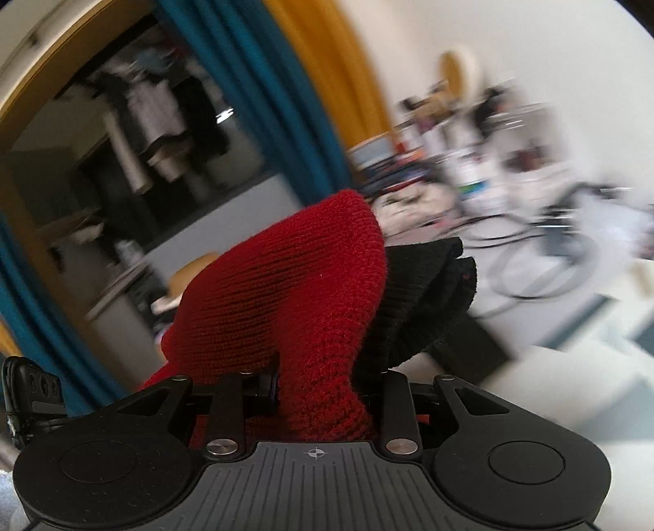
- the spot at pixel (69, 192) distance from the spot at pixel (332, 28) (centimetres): 299.3
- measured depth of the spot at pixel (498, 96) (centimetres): 61.2
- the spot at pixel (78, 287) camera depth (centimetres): 239.7
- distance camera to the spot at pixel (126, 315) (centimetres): 223.3
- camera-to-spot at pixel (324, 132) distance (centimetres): 108.9
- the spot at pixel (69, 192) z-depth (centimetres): 235.3
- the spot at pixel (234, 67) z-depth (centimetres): 100.7
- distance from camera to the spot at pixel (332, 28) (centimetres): 92.7
